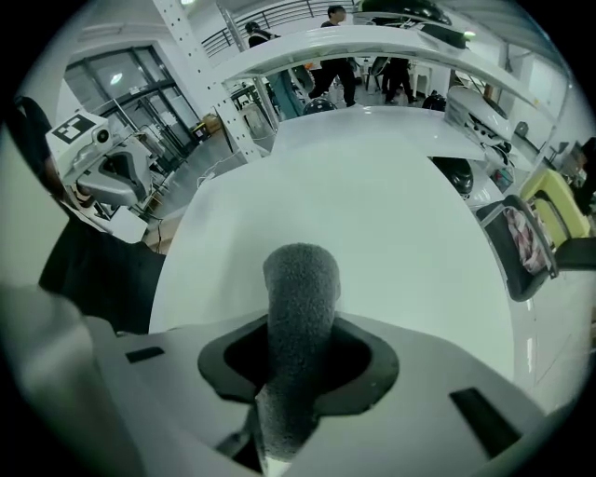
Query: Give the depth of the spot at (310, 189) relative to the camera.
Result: 240 mm
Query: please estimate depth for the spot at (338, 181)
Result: 231 mm
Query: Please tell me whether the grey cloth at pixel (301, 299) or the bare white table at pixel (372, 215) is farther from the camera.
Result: the bare white table
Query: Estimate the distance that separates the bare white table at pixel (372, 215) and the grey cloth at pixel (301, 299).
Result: 161 mm
